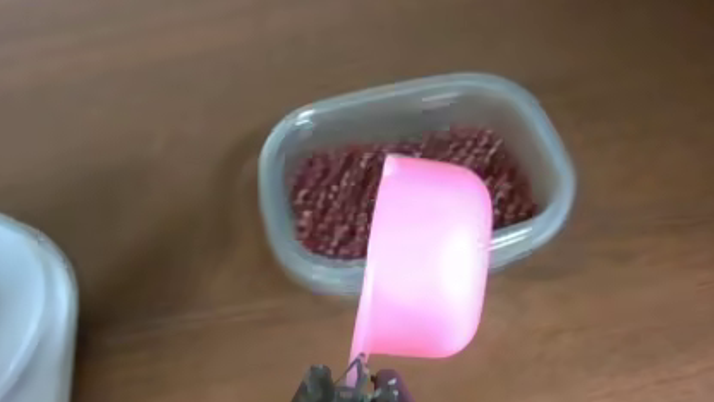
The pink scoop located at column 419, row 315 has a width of 2.4 cm.
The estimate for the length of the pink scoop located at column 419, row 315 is 3.9 cm.
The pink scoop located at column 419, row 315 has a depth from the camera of 10.5 cm.
